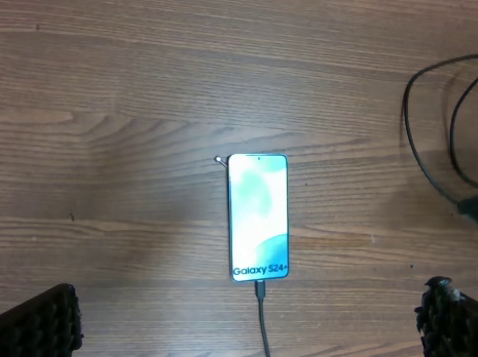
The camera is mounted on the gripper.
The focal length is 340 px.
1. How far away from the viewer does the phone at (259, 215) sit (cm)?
~41.6 cm
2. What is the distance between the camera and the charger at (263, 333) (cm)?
~43.0 cm
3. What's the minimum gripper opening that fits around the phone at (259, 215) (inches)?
~2.9 in
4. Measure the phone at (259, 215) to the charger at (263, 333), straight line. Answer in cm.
~15.5 cm
